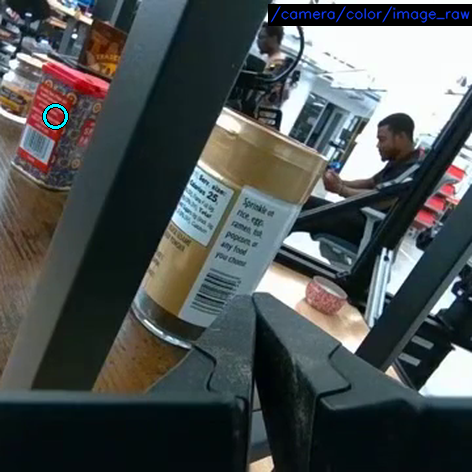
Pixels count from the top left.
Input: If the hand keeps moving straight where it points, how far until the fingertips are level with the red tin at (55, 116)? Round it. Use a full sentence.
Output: The red tin at (55, 116) lies ahead of the gripper tips, along the gripper axis, by 0.22 m.
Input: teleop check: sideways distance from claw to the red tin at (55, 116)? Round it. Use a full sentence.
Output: Compared with the fingertips, the red tin at (55, 116) sits off to the side by 0.12 m left.
